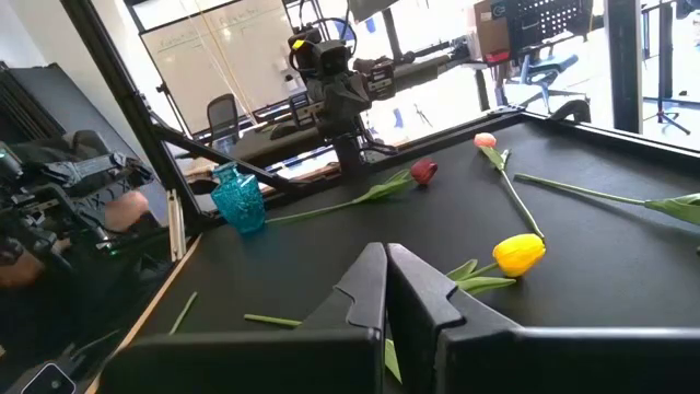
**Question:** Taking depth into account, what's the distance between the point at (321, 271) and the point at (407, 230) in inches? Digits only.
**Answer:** 5.1

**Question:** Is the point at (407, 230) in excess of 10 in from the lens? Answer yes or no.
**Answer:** yes

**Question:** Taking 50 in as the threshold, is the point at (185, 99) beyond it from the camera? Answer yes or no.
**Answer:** yes

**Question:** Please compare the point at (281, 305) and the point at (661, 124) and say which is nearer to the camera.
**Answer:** point at (281, 305)

